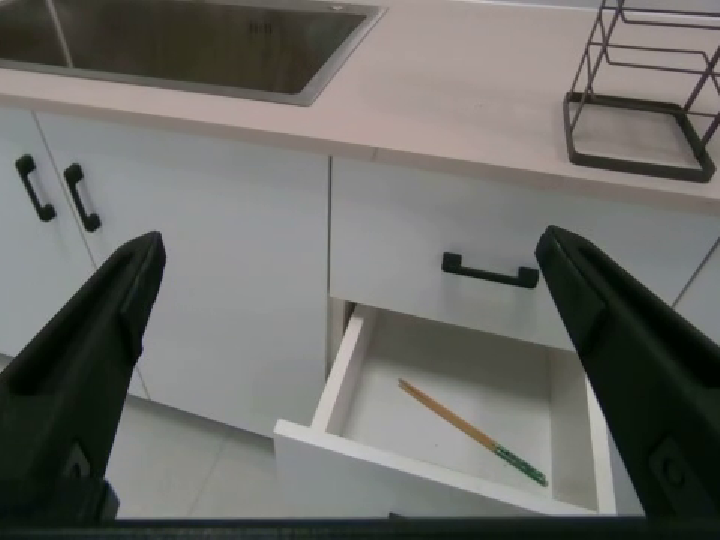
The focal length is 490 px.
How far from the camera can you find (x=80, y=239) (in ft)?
2.269

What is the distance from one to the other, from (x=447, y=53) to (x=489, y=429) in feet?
1.759

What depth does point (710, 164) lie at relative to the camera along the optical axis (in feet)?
1.519

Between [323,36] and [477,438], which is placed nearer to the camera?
[477,438]

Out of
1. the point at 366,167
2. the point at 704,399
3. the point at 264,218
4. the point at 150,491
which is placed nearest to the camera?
the point at 704,399

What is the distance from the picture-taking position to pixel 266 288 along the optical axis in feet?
2.177

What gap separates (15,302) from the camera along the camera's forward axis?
33.23 inches

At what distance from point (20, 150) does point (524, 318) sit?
26.45 inches

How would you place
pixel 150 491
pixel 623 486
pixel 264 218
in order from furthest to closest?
pixel 150 491 → pixel 623 486 → pixel 264 218

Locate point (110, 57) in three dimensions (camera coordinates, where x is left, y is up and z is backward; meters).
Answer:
(0.504, 0.427, -0.955)

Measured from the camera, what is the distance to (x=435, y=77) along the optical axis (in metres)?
0.638

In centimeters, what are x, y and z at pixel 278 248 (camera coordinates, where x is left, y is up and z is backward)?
(10.5, 2.7, -61.3)

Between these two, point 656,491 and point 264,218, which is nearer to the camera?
point 656,491

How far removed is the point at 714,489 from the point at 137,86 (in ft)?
2.098

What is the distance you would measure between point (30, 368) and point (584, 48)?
2.745 feet

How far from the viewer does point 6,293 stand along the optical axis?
2.735 feet

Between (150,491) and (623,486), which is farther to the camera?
(150,491)

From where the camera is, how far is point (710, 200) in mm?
444

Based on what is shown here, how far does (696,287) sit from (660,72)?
1.094 ft

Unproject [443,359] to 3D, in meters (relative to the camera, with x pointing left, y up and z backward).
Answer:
(-0.128, -0.141, -0.789)

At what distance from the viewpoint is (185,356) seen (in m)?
0.811

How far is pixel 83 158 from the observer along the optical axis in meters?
0.595

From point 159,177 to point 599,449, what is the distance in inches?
23.48
